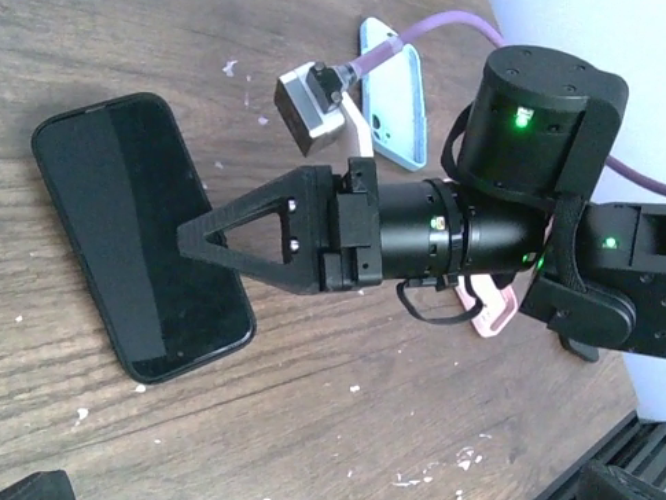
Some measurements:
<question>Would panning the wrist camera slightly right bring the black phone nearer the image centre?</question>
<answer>no</answer>
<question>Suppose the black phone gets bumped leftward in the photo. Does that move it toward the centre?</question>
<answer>no</answer>
